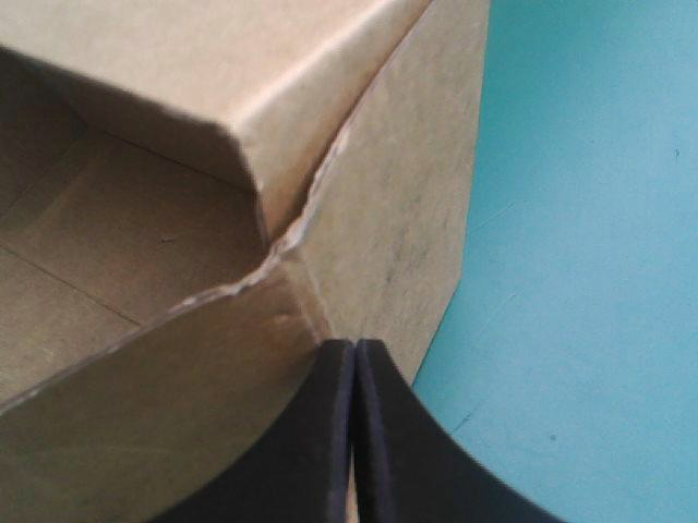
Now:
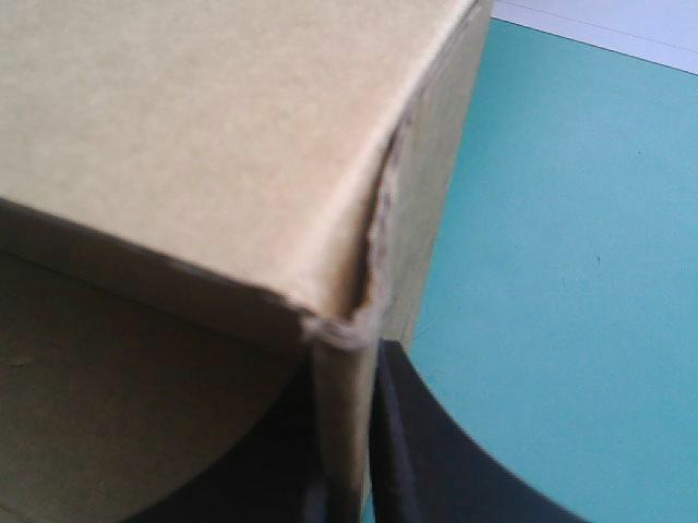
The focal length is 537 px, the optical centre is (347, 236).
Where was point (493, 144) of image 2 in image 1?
[571, 45]
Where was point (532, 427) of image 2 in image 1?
[568, 313]
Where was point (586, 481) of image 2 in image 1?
[611, 359]
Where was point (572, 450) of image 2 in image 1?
[602, 333]
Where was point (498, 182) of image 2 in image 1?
[570, 85]
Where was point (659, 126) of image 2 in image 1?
out of view
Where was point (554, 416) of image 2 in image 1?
[590, 305]
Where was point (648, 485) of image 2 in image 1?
[671, 366]
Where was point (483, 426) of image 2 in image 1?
[522, 310]
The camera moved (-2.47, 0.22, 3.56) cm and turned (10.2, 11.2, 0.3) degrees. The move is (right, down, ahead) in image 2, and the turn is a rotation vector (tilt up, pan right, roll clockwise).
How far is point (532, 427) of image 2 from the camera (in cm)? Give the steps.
In image 1: (568, 313)
Lens distortion: small
Corrected for the turn = (568, 313) rotated by (-10.2, -11.2, -0.3) degrees = (460, 406)
Disparity in x = 460 - 532 = -72 px
Pixels from centre = 460 - 347 = 113 px
Depth = (focal length * move right - pixels from centre * move ahead) / disparity = (537 * (-2.47) - 113 * 3.56) / (-72) = (-1326.39 - 402.28) / (-72) = -1728.67 / (-72) = 24.0 cm
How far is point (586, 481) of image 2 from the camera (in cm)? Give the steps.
In image 1: (611, 359)
Lens distortion: small
Corrected for the turn = (611, 359) rotated by (-10.2, -11.2, -0.3) degrees = (502, 451)
Disparity in x = 502 - 586 = -84 px
Pixels from centre = 502 - 347 = 155 px
Depth = (focal length * move right - pixels from centre * move ahead) / disparity = (537 * (-2.47) - 155 * 3.56) / (-84) = (-1326.39 - 551.8) / (-84) = -1878.19 / (-84) = 22.4 cm
